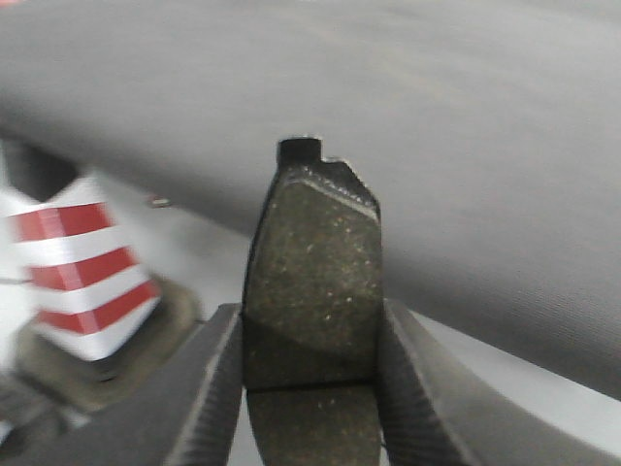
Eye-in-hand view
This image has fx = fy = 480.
farther target (the surface at (427, 249), the surface at (21, 190)) ... surface at (21, 190)
farther target (the surface at (533, 297), the surface at (446, 150)) ... surface at (446, 150)
farther target (the surface at (229, 86), the surface at (215, 299)) ... surface at (215, 299)
distance from the surface at (215, 299) to the surface at (443, 84) (inches) ... 29.2
the surface at (443, 84) depth (from camera) (inches) ... 25.6
3D distance between the surface at (229, 86) and the surface at (427, 249) (inches) ... 13.5
